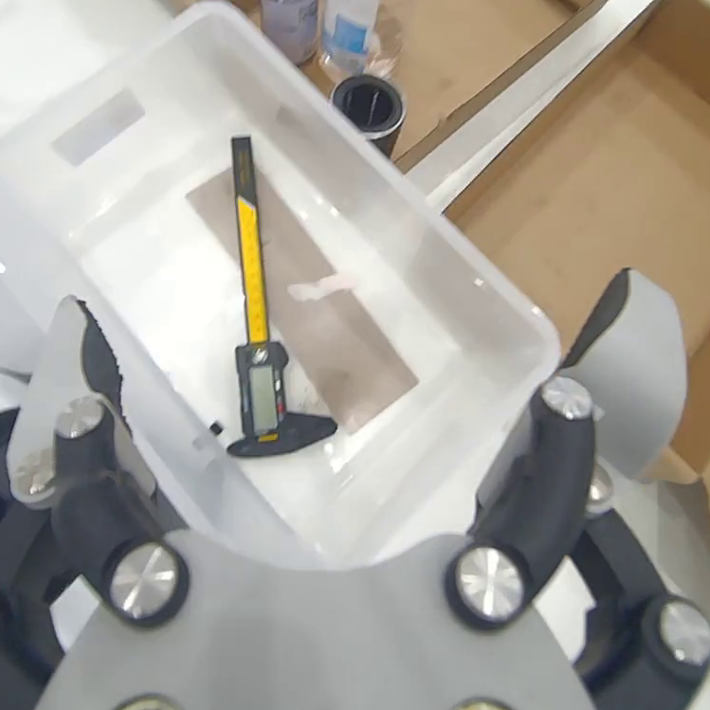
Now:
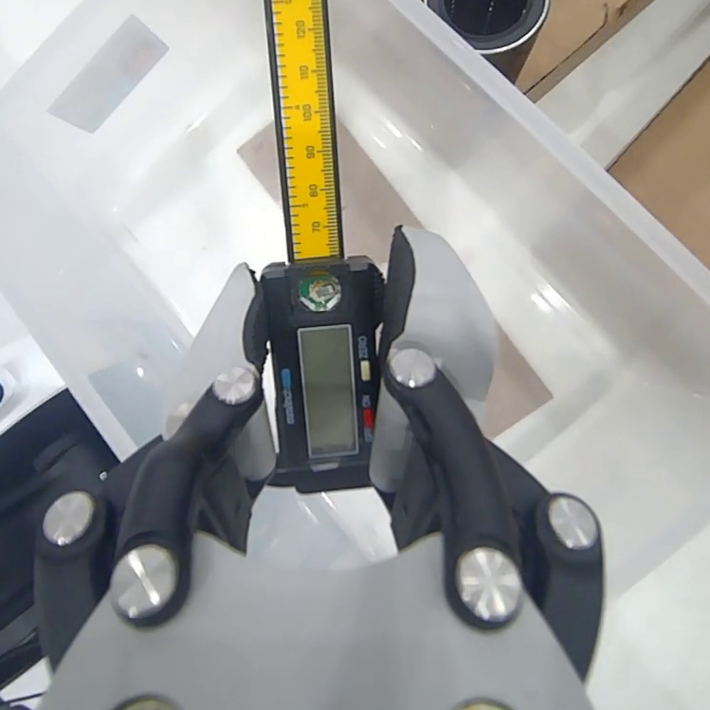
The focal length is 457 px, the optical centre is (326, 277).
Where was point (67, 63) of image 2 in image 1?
[74, 113]
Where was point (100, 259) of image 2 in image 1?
[59, 273]
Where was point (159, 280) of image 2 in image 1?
[111, 292]
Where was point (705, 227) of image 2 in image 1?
[512, 263]
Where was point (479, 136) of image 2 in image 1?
[362, 188]
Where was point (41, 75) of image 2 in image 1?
[53, 118]
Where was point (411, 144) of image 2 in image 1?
[318, 198]
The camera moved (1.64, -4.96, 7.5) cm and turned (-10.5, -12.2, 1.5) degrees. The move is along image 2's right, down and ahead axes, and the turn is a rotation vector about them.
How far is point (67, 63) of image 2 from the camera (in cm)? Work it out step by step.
Same point in image 1: (74, 113)
Lens distortion: too large to triangulate
Depth ≈ 19.0 cm
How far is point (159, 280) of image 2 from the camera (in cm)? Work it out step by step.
Same point in image 1: (111, 292)
Lens distortion: small
Without the rotation = (111, 292) rotated by (10.5, 12.2, -1.5) degrees = (219, 213)
Disparity in y = 213 − 280 = -67 px
Pixels from centre = 213 − 277 = -64 px
Depth = (focal length × move down − pixels from centre × move ahead) ÷ disparity = (457 × (-4.96) − (-64) × 7.5) ÷ (-67) = (-2266.72 − (-480)) ÷ (-67) = -1786.72 ÷ (-67) = 26.7 cm
